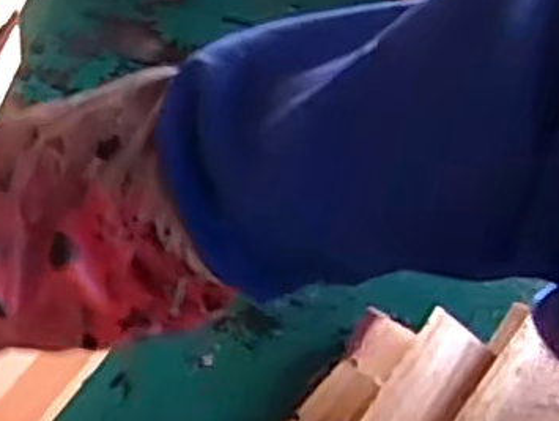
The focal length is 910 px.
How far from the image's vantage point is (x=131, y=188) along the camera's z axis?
1.247 feet

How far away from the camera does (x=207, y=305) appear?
0.435 meters

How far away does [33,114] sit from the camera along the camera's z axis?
16.32 inches

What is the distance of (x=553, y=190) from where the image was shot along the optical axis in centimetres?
31.2

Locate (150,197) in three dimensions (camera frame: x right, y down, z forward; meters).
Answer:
(-0.054, -0.005, 0.382)

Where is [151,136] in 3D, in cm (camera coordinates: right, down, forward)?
(-5.4, -3.1, 38.4)

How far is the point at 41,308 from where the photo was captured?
0.403 meters

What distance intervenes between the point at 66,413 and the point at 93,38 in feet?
1.284

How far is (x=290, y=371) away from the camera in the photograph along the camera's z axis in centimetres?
62.3

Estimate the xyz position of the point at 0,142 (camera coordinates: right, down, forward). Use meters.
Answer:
(-0.128, -0.030, 0.405)

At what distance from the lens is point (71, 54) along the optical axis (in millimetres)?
805

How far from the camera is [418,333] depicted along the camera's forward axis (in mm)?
609

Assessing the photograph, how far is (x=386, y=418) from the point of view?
55.4 centimetres
